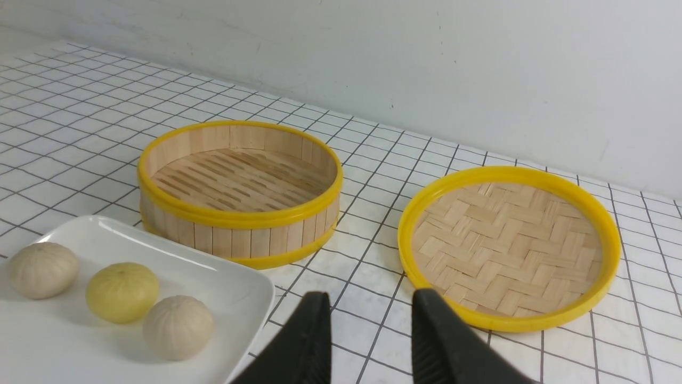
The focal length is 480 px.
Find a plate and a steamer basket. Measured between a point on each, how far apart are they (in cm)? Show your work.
Plate: pixel (62, 347), depth ≈ 38.1 cm
Steamer basket: pixel (240, 179), depth ≈ 59.1 cm
Offset in the image plane ≈ 16.8 cm
Depth offset = 59.1 - 38.1 = 21.0 cm
Distance = sqrt(offset in the image plane^2 + depth offset^2) = sqrt(16.8^2 + 21.0^2) = 26.9 cm
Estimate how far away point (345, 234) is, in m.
0.565
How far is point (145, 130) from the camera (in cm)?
73.0
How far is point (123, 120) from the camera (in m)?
0.750
